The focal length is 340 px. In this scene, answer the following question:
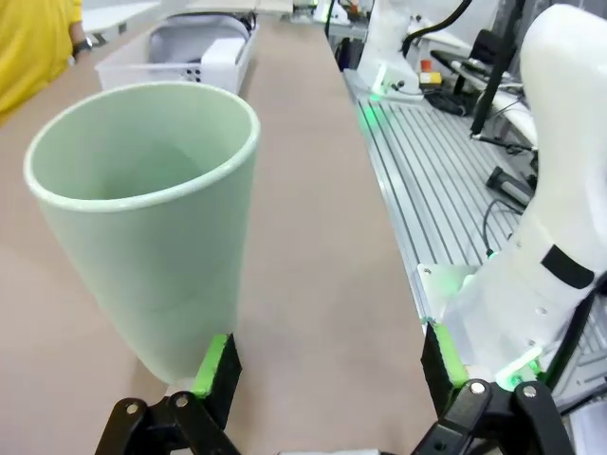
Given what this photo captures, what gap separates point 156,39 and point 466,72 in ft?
3.141

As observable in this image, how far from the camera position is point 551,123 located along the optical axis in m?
0.222

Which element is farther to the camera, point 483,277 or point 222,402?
point 483,277

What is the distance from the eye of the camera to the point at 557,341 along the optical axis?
30.3cm

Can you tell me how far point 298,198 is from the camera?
34.6 cm

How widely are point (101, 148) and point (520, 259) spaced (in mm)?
345

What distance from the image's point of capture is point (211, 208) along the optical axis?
0.321 ft

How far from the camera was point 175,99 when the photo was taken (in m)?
0.139

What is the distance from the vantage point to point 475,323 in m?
0.345

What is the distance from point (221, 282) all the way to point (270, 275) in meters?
0.143

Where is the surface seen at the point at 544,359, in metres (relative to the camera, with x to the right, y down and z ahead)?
(0.284, 0.150, 0.315)

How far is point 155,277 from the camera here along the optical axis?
10.3cm

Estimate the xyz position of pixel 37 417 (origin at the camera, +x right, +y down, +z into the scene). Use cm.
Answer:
(-18.2, 12.6, 15.7)

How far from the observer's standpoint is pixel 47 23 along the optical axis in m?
0.445

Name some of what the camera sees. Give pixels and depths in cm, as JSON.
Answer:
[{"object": "desk", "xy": [313, 237], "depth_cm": 31.1}, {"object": "green cup", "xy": [152, 227], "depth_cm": 8.7}]

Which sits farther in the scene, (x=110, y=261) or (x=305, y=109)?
(x=305, y=109)

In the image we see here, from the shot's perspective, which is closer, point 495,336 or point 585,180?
point 585,180

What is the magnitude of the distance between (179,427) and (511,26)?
2.251 feet
